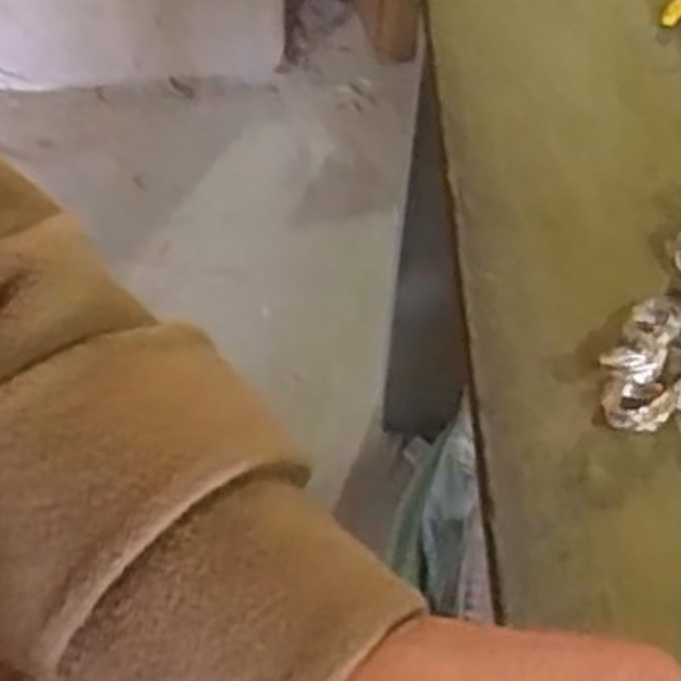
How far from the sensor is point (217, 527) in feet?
0.828

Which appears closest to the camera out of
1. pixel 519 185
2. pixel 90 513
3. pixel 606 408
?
pixel 90 513

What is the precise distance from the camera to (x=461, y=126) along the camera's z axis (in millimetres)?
470

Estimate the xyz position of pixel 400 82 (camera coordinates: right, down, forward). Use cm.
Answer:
(7.4, -32.1, 138.7)

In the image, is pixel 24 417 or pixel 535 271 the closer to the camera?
pixel 24 417

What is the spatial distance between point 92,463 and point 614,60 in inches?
12.99

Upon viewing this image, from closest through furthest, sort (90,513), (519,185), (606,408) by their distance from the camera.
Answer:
1. (90,513)
2. (606,408)
3. (519,185)

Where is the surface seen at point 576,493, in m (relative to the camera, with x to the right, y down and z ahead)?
(0.080, 0.051, 0.386)

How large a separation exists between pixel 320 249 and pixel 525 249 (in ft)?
2.890

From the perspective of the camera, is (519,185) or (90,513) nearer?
(90,513)

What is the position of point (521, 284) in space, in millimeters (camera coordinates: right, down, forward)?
(69, -21, 432)

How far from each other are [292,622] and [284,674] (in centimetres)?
1.0

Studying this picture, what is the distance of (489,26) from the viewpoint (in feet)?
1.645

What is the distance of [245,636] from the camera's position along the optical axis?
0.778ft

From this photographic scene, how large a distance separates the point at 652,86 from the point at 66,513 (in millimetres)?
335

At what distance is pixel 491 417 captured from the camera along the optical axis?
400 mm

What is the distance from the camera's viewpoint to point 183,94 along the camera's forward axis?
4.550ft

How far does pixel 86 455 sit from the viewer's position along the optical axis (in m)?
0.256

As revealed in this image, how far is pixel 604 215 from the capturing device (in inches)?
17.60

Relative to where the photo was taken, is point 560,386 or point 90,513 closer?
point 90,513

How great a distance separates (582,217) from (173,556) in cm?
25.5

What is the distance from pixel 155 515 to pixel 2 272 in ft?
0.255

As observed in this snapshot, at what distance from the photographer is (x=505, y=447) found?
1.297 ft
